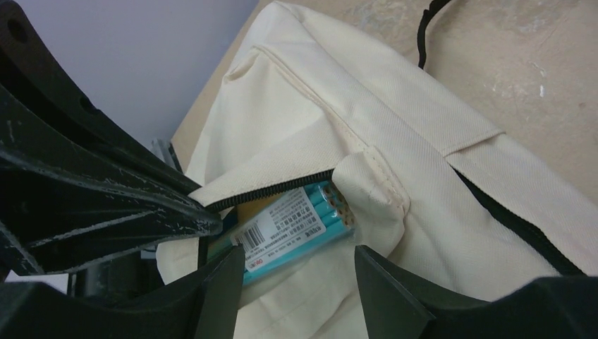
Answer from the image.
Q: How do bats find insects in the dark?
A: Many bats use echolocation, making high-pitched calls and listening for the echoes.
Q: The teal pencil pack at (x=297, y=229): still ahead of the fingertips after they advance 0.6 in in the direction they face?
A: yes
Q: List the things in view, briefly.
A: Black gripper, fabric bag, barcoded pack, tabletop
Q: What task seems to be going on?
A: The gripper seems to be putting an item into a cloth bag or taking it out.
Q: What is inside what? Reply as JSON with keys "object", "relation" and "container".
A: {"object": "teal pack with a barcode label", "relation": "in", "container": "white fabric bag"}
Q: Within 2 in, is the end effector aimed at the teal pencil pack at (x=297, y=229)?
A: yes
